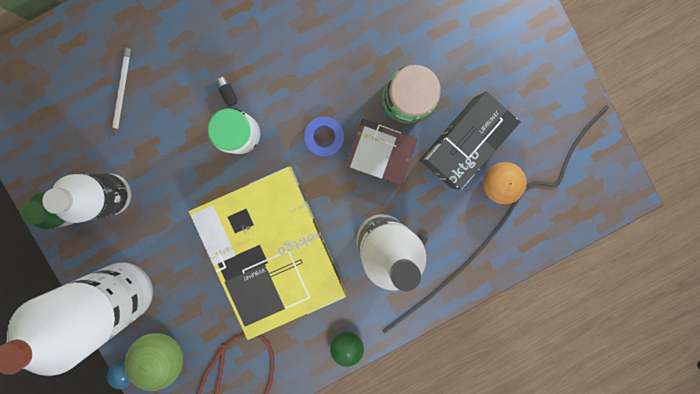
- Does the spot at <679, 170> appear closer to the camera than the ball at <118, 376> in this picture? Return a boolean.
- False
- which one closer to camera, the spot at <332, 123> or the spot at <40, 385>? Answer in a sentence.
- That's the spot at <332, 123>.
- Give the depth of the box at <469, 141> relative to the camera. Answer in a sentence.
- It's about 81.1 centimetres away.
